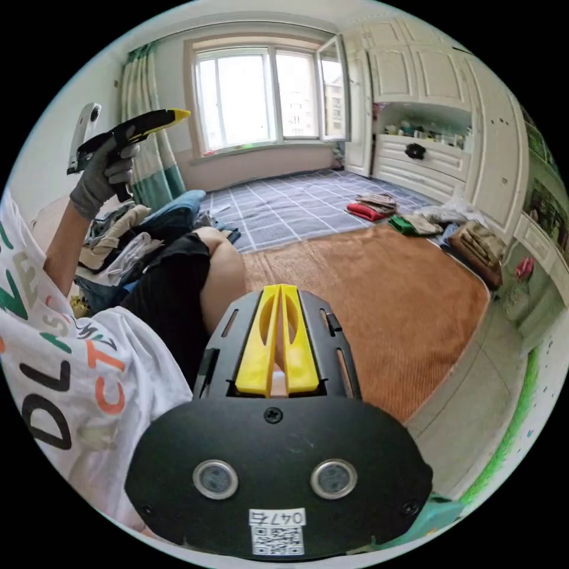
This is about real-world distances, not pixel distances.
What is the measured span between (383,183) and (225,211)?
181.0cm

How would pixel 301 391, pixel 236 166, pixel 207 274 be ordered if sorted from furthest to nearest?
pixel 236 166
pixel 207 274
pixel 301 391

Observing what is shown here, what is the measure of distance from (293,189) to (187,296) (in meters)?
1.57

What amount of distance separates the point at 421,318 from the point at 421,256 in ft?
1.33

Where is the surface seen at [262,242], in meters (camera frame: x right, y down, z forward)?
(-0.121, -0.226, 0.775)

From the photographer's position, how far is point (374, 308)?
465 millimetres

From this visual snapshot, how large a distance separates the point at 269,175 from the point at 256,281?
6.784 ft

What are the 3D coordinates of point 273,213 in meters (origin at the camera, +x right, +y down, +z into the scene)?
(-0.094, -0.514, 1.057)

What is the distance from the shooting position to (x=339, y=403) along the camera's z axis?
4.8cm

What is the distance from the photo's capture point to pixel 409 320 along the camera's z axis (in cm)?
42.1

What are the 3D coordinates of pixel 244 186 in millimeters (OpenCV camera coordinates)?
(-531, -1259, 1793)

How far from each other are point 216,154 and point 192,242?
6.481 ft

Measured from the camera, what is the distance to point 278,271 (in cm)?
61.1

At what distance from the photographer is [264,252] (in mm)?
703

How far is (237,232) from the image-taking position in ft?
2.72

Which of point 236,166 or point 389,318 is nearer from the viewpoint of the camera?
point 389,318

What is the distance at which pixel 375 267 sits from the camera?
60.6 centimetres

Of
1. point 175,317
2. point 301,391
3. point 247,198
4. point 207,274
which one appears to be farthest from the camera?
point 247,198

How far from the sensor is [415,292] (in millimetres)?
498

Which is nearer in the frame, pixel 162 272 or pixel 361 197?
pixel 162 272

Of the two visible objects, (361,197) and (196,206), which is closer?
(196,206)

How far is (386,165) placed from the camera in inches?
54.95

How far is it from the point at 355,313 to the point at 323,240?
424 millimetres
